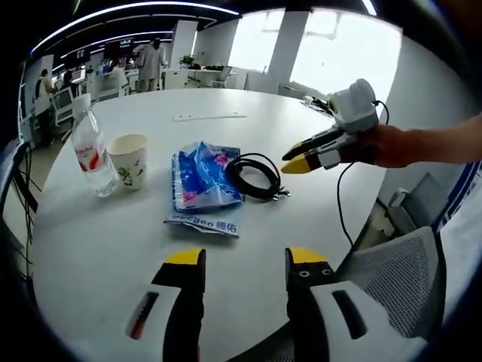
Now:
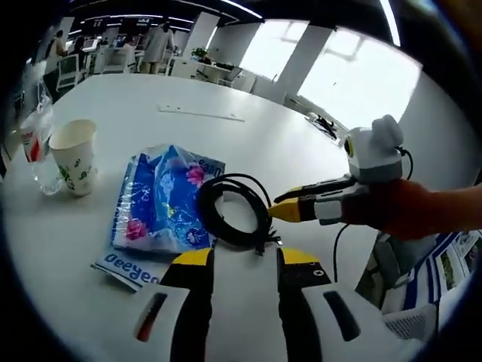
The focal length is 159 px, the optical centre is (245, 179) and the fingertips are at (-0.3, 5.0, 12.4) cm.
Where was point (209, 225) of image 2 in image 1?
[238, 188]
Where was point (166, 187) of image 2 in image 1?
[205, 168]
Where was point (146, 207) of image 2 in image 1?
[194, 182]
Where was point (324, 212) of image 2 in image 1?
[326, 160]
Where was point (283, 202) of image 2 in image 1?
[294, 159]
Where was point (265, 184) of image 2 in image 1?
[271, 157]
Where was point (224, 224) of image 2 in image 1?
[248, 185]
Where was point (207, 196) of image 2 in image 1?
[233, 171]
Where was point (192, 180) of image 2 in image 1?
[220, 163]
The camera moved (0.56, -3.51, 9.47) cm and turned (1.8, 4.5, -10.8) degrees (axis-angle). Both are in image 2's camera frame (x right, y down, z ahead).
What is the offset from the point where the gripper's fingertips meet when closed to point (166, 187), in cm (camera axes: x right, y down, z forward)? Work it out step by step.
In image 1: (205, 168)
Lens distortion: too large to triangulate
Estimated depth ≈ 17.1 cm
Right of the camera ≈ -9.3 cm
Down from the camera ≈ 0.9 cm
Offset = (right, down, depth) - fingertips = (-9.3, 0.9, 17.1) - (-0.3, 5.0, 12.4) = (-9.0, -4.1, 4.7) cm
Is that point where the fingertips would close? no
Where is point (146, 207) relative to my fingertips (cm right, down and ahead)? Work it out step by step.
In image 1: (194, 182)
Lens distortion: too large to triangulate
Estimated depth ≈ 14.6 cm
Right of the camera ≈ -10.8 cm
Down from the camera ≈ 3.0 cm
Offset = (right, down, depth) - fingertips = (-10.8, 3.0, 14.6) - (-0.3, 5.0, 12.4) = (-10.5, -2.0, 2.2) cm
Is that point where the fingertips would close? no
